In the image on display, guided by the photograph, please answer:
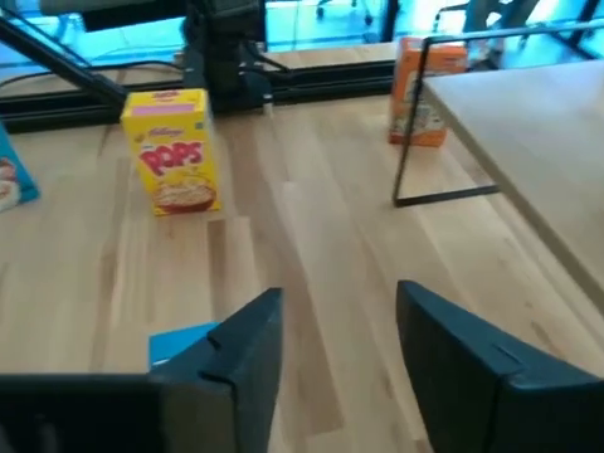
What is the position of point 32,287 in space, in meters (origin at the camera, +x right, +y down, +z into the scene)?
(-0.250, 0.057, 0.375)

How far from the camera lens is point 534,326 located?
346mm

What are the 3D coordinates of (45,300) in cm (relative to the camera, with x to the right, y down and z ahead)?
(-23.1, 6.6, 36.5)

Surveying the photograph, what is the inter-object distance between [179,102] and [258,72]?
26.1 centimetres

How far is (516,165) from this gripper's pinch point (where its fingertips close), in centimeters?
21.0

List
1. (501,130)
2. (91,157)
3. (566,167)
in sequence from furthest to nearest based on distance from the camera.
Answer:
(91,157) → (501,130) → (566,167)

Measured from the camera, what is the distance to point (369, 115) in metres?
0.587

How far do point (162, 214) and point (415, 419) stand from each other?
315 mm

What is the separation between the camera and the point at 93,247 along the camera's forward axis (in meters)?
0.410

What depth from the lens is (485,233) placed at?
0.424 meters

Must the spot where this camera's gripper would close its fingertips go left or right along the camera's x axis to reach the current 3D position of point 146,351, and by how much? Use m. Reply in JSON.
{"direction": "left", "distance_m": 0.138}

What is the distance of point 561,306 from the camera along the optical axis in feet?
1.182

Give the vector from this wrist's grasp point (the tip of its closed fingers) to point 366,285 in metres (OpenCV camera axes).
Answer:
(0.049, 0.036, 0.269)

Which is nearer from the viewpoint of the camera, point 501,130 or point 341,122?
point 501,130

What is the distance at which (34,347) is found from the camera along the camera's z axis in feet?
1.089

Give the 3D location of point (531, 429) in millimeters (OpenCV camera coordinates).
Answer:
(30, 26, 52)

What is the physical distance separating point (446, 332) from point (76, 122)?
2.020 ft

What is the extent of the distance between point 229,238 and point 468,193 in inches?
10.81

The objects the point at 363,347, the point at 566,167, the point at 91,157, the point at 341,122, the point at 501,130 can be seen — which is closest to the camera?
the point at 566,167

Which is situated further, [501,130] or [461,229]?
[461,229]

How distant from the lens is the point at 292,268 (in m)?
0.391

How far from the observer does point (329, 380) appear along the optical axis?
0.314 m

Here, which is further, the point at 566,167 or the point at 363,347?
the point at 363,347

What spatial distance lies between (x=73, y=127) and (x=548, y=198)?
1.898 feet

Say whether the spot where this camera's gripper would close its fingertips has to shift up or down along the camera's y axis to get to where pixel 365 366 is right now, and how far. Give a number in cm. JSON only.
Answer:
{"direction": "down", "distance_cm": 9.3}

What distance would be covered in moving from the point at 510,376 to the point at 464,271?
355 mm

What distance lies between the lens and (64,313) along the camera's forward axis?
35.5 cm
